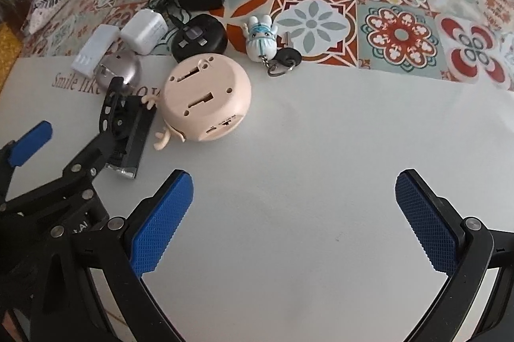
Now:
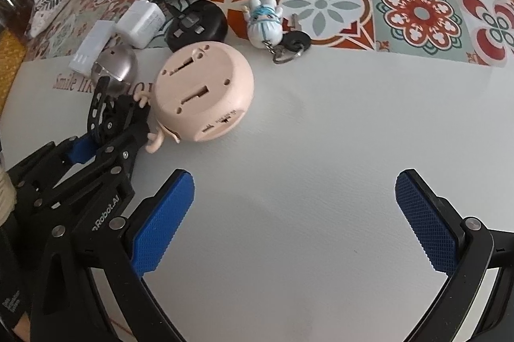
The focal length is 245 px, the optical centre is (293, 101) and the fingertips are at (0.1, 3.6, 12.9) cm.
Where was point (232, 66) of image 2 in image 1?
[234, 76]
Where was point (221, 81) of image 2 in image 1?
[224, 89]
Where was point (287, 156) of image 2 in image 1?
[279, 157]
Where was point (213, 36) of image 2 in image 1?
[215, 49]
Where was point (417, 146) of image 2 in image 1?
[397, 154]
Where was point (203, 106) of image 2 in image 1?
[208, 110]
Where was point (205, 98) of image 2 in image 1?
[210, 103]
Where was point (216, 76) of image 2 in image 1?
[219, 85]
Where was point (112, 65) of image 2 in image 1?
[118, 69]
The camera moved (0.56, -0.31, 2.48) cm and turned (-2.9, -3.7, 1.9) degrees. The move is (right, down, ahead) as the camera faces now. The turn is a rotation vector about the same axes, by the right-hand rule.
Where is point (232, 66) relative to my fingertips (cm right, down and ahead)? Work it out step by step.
In image 1: (234, 76)
Lens distortion: small
With the camera's turn undone = (234, 76) rotated by (2.9, 3.7, -1.9) degrees = (249, 66)
Shift in x = 249 − 232 = 17 px
Pixels from centre = 249 − 293 = -44 px
Depth = (focal length × move right − pixels from centre × move ahead) / shift = (245 × 0.56 − (-44) × 2.48) / 17 = (137.2 − (-109.12)) / 17 = 246.32 / 17 = 14.5 cm
Right of the camera ≈ -3.7 cm
Down from the camera ≈ -2.2 cm
Offset = (right, down, depth) − fingertips = (-3.7, -2.2, 14.5) − (0.1, 3.6, 12.9) = (-3.8, -5.8, 1.6) cm
Between the fingers? no
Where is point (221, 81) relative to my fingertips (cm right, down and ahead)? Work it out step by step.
In image 1: (224, 89)
Lens distortion: small
With the camera's turn undone = (224, 89) rotated by (2.9, 3.7, -1.9) degrees = (240, 79)
Shift in x = 240 − 221 = 19 px
Pixels from centre = 240 − 293 = -53 px
Depth = (focal length × move right − pixels from centre × move ahead) / shift = (245 × 0.56 − (-53) × 2.48) / 19 = (137.2 − (-131.44)) / 19 = 268.64 / 19 = 14.1 cm
Right of the camera ≈ -4.3 cm
Down from the camera ≈ -1.2 cm
Offset = (right, down, depth) − fingertips = (-4.3, -1.2, 14.1) − (0.1, 3.6, 12.9) = (-4.4, -4.8, 1.2) cm
Between the fingers? no
